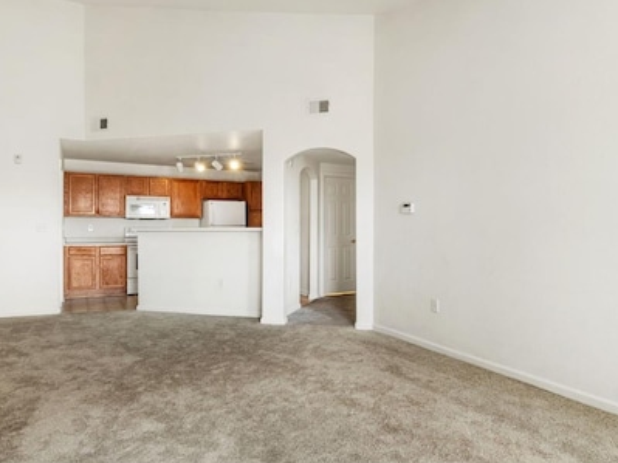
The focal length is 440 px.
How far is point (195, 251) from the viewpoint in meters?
6.20

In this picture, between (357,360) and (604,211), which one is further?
(357,360)

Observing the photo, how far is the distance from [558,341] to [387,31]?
3.53 meters

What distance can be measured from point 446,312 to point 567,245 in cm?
132

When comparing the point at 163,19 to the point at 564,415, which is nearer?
the point at 564,415

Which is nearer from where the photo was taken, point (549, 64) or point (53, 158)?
point (549, 64)

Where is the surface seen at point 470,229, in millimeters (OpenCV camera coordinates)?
(1446, -15, 3906)

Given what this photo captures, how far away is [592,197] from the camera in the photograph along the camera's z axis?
303 centimetres

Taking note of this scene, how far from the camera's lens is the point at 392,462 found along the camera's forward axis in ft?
7.44

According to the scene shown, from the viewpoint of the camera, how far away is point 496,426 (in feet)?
8.75

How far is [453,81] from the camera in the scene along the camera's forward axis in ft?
13.4

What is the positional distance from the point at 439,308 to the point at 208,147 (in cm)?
401

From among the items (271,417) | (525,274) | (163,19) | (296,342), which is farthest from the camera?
(163,19)

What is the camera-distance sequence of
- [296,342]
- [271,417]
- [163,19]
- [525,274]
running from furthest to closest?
[163,19] > [296,342] > [525,274] > [271,417]

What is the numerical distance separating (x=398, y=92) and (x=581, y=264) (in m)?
2.53

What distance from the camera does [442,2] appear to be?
4.19 meters

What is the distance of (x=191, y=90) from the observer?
5575 mm

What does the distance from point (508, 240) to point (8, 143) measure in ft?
19.9

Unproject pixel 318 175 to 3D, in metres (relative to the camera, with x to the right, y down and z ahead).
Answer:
(0.17, -0.94, 7.37)

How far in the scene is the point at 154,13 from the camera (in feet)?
18.6

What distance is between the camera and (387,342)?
4538mm

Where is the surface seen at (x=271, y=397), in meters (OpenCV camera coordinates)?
(-0.26, 1.17, 3.15)

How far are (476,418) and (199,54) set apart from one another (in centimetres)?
498
